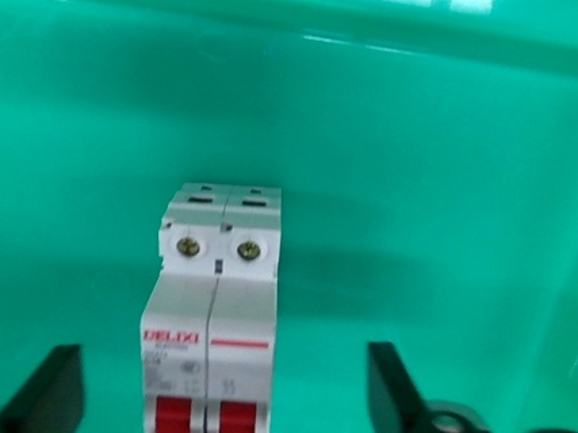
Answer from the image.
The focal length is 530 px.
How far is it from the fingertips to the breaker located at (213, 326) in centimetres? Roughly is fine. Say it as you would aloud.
Three centimetres.
